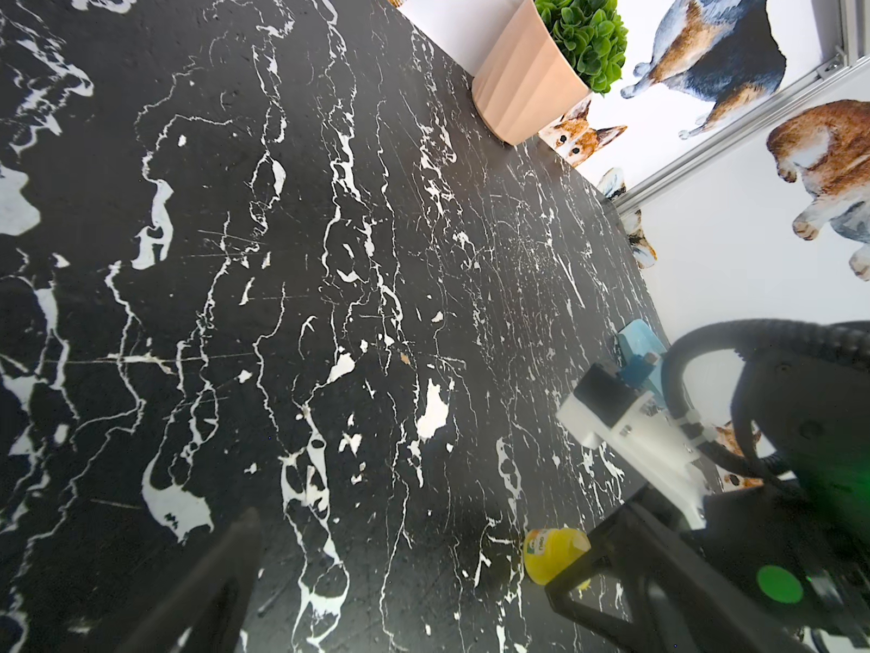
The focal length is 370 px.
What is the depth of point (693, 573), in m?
0.072
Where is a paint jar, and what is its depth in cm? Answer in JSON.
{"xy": [555, 547], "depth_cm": 24.3}
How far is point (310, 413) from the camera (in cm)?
19.8
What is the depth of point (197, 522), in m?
0.150
